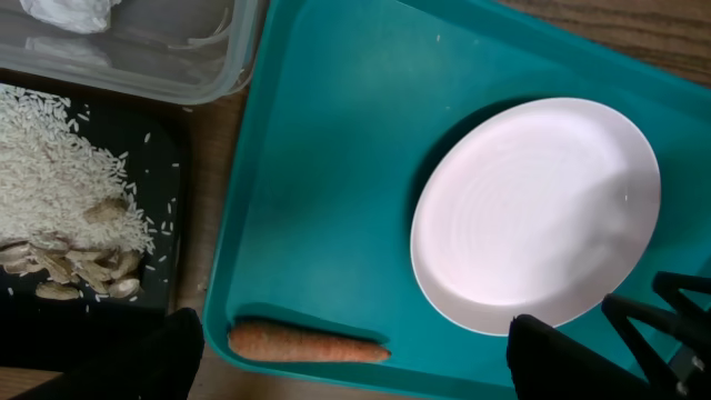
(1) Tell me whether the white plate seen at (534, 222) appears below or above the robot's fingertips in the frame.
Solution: above
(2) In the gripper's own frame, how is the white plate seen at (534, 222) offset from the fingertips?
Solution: 13.8 centimeters to the right, 6.5 centimeters down, 17.2 centimeters forward
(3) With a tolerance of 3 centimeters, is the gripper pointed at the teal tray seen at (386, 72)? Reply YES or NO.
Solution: NO
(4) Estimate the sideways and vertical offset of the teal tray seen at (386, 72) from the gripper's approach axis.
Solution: 1.9 centimeters to the right, 4.4 centimeters up
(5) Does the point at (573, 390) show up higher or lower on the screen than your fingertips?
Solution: lower
